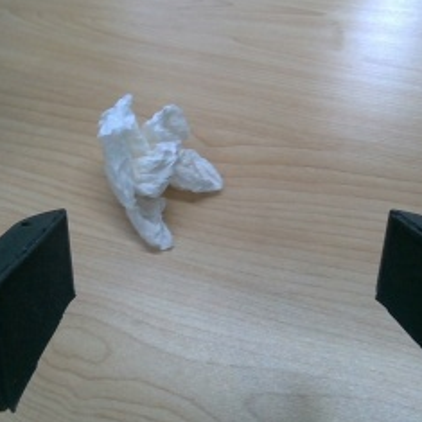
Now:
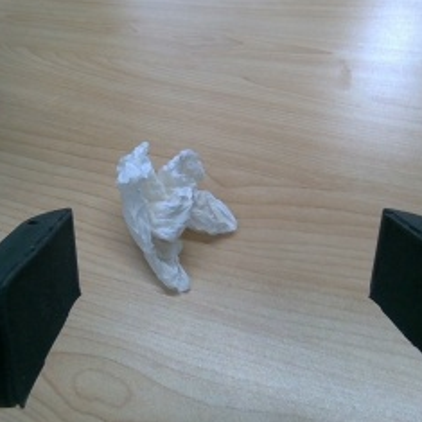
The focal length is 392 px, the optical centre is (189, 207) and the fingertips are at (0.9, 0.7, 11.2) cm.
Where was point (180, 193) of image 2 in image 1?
[163, 147]
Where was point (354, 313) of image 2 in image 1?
[341, 270]
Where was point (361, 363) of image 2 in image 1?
[347, 319]
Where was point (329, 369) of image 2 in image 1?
[313, 324]
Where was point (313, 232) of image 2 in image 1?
[300, 191]
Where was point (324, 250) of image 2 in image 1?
[311, 208]
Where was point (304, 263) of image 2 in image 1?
[290, 221]
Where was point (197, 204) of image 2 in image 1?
[182, 161]
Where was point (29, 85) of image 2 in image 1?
[10, 46]
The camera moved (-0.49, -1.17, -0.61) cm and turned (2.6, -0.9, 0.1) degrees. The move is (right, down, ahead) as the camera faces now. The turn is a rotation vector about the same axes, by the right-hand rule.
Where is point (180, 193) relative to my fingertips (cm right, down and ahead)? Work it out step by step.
Same point in image 1: (163, 147)
Lens distortion: small
Corrected for the turn = (163, 147) rotated by (-2.6, 0.9, -0.1) degrees = (169, 165)
Disparity in y = 165 − 193 = -28 px
Pixels from centre = 165 − 207 = -42 px
Depth = (focal length × move down − pixels from centre × move ahead) / disparity = (392 × (-1.17) − (-42) × (-0.61)) / (-28) = (-458.64 − 25.62) / (-28) = -484.26 / (-28) = 17.3 cm
Right of the camera = (x − centre x) × depth / focal length = (180 − 189) × 17.3 / 392 = -0.4 cm
Down from the camera = (y − centre y) × depth / focal length = (193 − 207) × 17.3 / 392 = -0.6 cm
Offset = (right, down, depth) − fingertips = (-0.4, -0.6, 17.3) − (0.9, 0.7, 11.2) = (-1.3, -1.3, 6.1) cm
Between the fingers? no
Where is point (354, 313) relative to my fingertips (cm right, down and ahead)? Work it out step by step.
Same point in image 1: (341, 270)
Lens distortion: small
Corrected for the turn = (341, 270) rotated by (-2.6, 0.9, -0.1) degrees = (350, 289)
Disparity in y = 289 − 313 = -24 px
Pixels from centre = 289 − 207 = 82 px
Depth = (focal length × move down − pixels from centre × move ahead) / disparity = (392 × (-1.17) − 82 × (-0.61)) / (-24) = (-458.64 − (-50.02)) / (-24) = -408.62 / (-24) = 17.0 cm
Right of the camera = (x − centre x) × depth / focal length = (354 − 189) × 17.0 / 392 = 7.2 cm
Down from the camera = (y − centre y) × depth / focal length = (313 − 207) × 17.0 / 392 = 4.6 cm
Offset = (right, down, depth) − fingertips = (7.2, 4.6, 17.0) − (0.9, 0.7, 11.2) = (6.3, 3.9, 5.8) cm
Between the fingers? no
